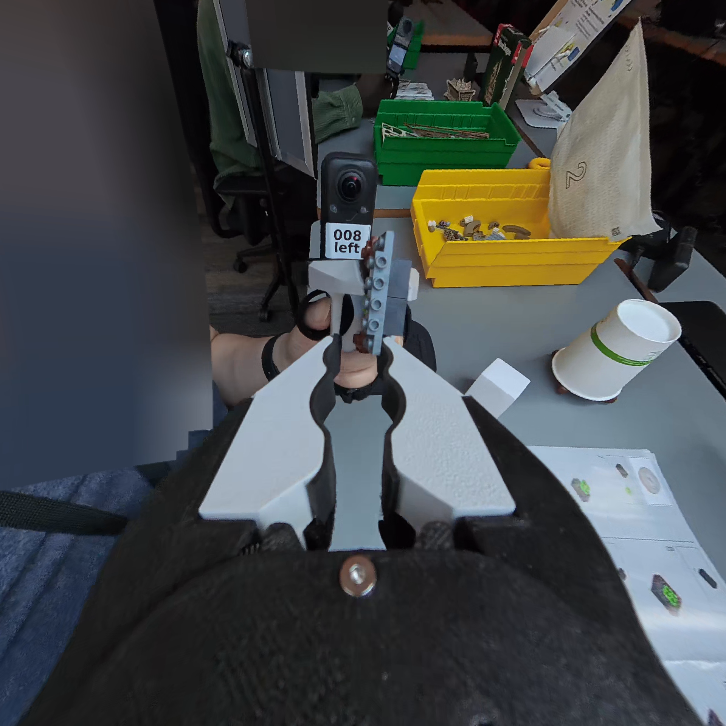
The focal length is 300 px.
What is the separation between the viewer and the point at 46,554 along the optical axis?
0.17 m

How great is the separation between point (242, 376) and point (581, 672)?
35.5 cm

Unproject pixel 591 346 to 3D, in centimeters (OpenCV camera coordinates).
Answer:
(27.4, -1.9, 36.6)

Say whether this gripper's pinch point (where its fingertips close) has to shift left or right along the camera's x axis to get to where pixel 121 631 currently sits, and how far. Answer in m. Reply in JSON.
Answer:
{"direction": "left", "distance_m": 0.036}

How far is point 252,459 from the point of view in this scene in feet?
0.24

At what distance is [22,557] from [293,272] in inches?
8.55

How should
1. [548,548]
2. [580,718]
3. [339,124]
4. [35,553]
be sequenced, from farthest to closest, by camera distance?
[339,124] → [35,553] → [548,548] → [580,718]

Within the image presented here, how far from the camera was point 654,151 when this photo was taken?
2173 millimetres

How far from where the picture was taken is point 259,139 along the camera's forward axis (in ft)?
1.92

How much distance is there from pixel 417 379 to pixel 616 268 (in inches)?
26.50

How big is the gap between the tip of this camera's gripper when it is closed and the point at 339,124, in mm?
904

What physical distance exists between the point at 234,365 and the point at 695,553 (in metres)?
0.53

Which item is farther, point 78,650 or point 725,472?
point 725,472

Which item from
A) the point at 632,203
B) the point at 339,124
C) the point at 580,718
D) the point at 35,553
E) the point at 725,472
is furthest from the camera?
the point at 339,124

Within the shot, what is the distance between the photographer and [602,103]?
0.44m

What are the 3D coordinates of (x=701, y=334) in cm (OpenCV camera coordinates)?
(53.5, -4.6, 48.1)

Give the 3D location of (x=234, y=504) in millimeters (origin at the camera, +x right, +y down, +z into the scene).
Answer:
(-27, 30, 65)

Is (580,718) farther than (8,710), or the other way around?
(8,710)

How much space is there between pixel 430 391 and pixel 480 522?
4.2 cm

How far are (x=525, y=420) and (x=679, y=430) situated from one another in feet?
0.64

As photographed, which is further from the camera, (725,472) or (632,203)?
(632,203)

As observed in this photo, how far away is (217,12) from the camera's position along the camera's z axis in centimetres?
51.4

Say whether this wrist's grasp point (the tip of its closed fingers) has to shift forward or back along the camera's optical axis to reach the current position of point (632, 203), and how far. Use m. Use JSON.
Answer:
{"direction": "forward", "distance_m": 0.256}

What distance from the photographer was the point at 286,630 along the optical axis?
0.145ft

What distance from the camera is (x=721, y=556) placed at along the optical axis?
0.32 m

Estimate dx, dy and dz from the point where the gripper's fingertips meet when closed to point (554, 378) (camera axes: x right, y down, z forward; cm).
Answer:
(27.6, 3.6, 28.2)

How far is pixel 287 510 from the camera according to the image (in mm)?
67
